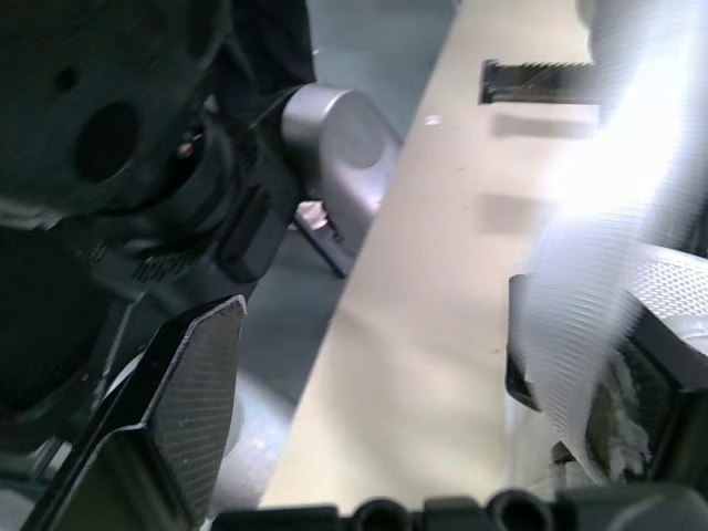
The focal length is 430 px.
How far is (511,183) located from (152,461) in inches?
6.50

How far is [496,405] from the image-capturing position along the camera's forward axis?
14.6 centimetres

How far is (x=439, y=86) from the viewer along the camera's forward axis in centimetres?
19.9

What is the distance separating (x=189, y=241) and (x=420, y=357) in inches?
6.03

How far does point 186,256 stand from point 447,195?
0.487ft

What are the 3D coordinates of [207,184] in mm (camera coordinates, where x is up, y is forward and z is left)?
(47, 230, 80)

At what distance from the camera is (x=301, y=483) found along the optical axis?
0.137 meters

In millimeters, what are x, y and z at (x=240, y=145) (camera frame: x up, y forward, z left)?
(78, 266, 71)

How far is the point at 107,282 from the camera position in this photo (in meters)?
0.243

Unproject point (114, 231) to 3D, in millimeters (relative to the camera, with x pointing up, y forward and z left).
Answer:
(21, 224, 127)

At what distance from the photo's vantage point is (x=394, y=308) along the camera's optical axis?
16.0 cm

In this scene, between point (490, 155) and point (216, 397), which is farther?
point (490, 155)

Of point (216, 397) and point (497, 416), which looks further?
point (497, 416)

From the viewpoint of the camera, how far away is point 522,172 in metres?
0.182

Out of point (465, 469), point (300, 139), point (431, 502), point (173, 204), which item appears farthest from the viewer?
point (300, 139)

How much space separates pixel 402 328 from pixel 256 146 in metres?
0.175

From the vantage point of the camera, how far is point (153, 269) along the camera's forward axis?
0.782 feet

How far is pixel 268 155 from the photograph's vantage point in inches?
11.58

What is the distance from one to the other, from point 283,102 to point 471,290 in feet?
0.784

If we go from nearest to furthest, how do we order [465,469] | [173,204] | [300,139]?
1. [465,469]
2. [173,204]
3. [300,139]

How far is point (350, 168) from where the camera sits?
33.7 cm
